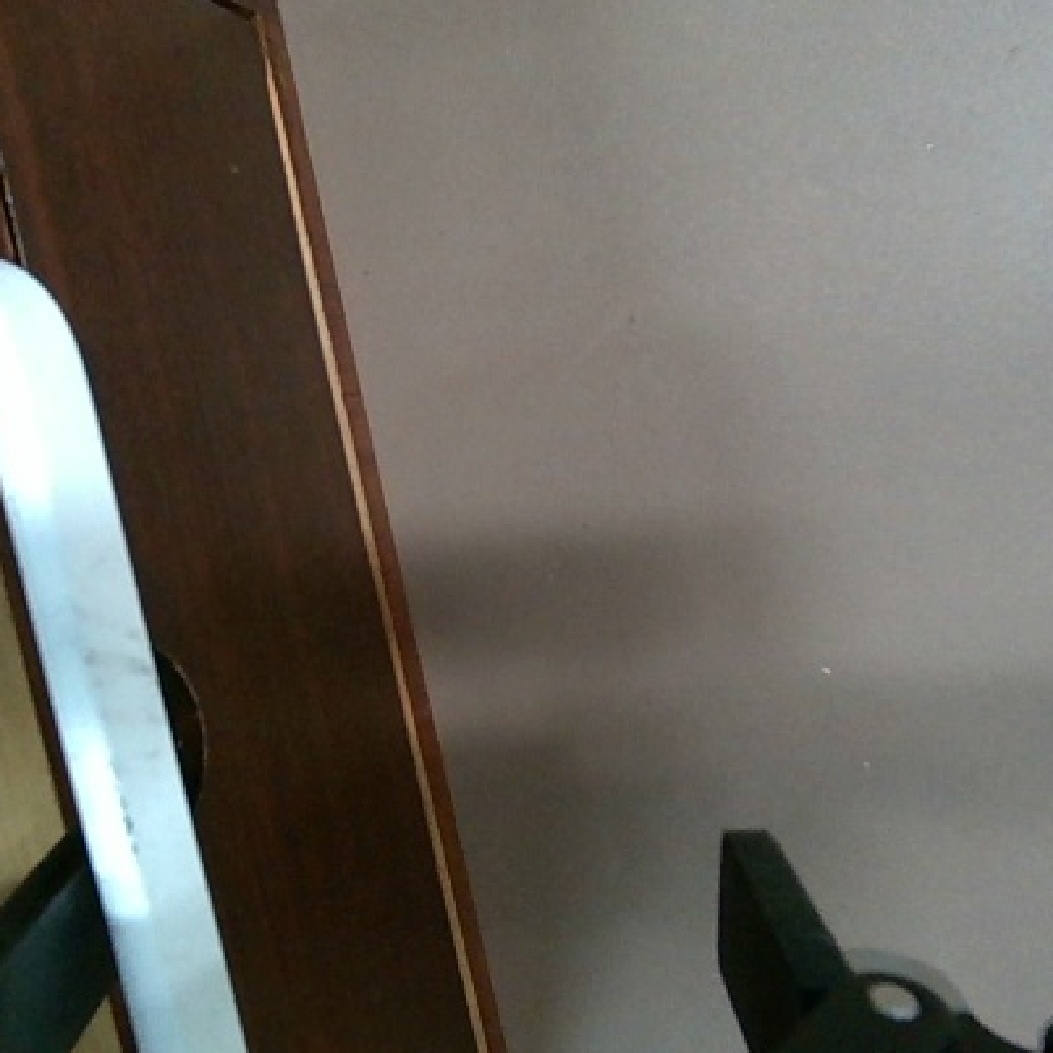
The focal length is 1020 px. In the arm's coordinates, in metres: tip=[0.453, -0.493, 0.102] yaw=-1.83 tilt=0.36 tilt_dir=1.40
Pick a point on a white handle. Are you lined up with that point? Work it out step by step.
White handle: pixel (14, 333)
Spot straight below the gripper: (595, 687)
Offset right in the image ≈ -0.035 m
Offset up in the image ≈ 0.088 m
Image right, in the arm's axes = (cos(yaw), sin(yaw)) = (cos(-1.83), sin(-1.83)) = (-0.256, -0.967)
Image up, in the arm's axes = (-sin(yaw), cos(yaw)) = (0.967, -0.256)
Move = offset right × image right + offset up × image up = -0.035 × (-0.256, -0.967) + 0.088 × (0.967, -0.256) = (0.094, 0.011) m
Target = tip + move = (0.453, -0.493) + (0.094, 0.011) = (0.547, -0.482) m
Length of the move = √(0.094² + 0.011²) = 0.095 m
Lined up (within 0.02 m)? 0.095 ≥ 0.02, so no
